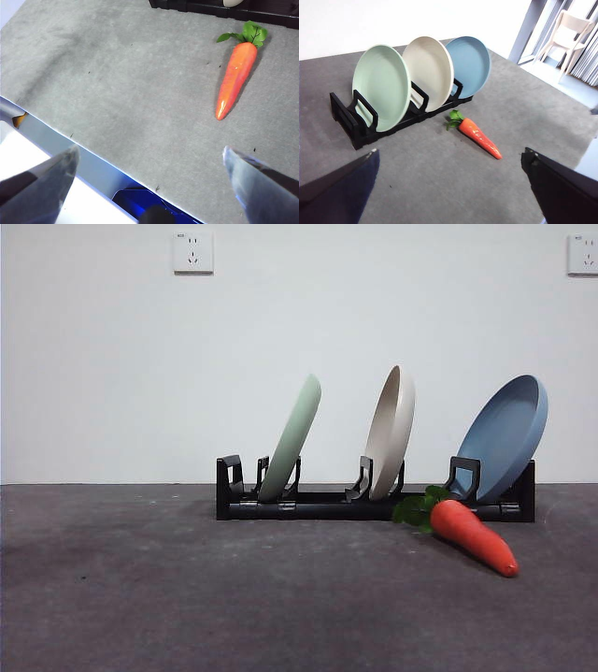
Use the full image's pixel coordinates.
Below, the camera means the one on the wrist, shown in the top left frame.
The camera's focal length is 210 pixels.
Input: How far away is the carrot seen at (236,79) from the hand's fingertips in cm? Just the number.
Output: 26.4
